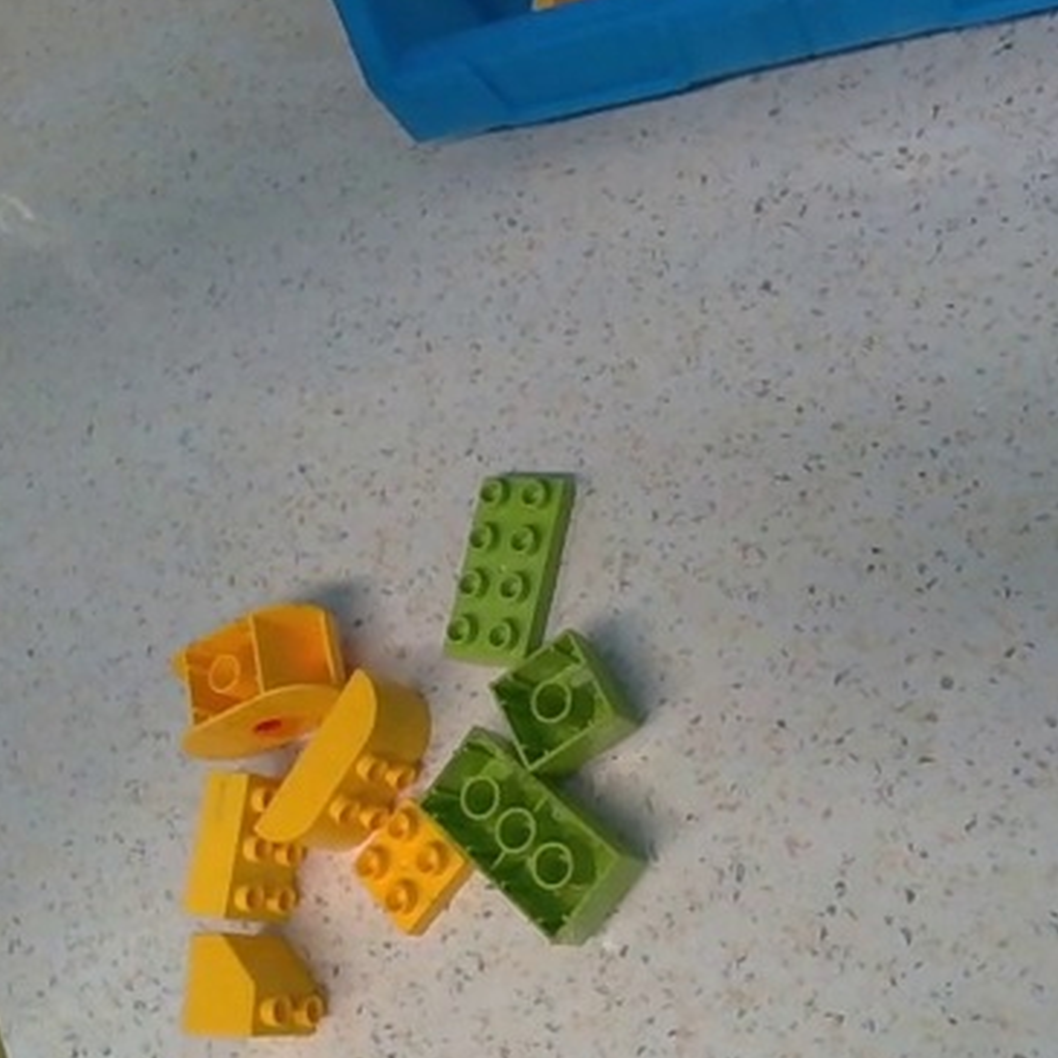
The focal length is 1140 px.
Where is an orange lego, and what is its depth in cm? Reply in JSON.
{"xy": [410, 871], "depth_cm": 35.9}
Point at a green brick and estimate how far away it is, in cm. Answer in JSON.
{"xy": [566, 705], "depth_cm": 34.7}
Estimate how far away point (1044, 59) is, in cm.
34.3
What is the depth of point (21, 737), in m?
0.479
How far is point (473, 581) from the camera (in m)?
0.378
